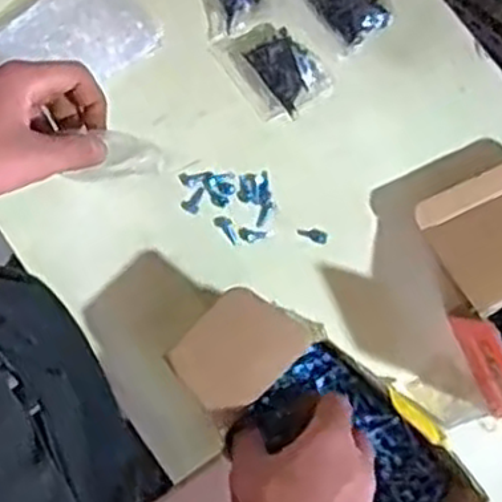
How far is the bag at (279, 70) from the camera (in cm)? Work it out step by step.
Edges: (249, 28), (306, 105)
Real size ≈ 7.5 cm
Size in pixels = √((306 - 249)² + (105 - 28)²) = 96 px
Focal length ≈ 860 px
Depth = focal length · real size / size in pixels = 860 · 7.5 / 96 = 67.2 cm
